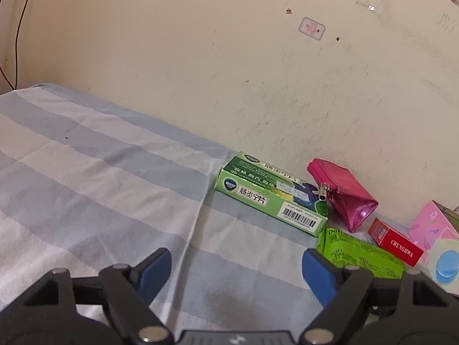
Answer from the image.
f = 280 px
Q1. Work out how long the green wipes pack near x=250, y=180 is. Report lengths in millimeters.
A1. 124mm

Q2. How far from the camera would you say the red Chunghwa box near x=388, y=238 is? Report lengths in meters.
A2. 0.283m

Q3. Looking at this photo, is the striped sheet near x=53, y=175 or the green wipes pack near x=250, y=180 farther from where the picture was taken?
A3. The green wipes pack

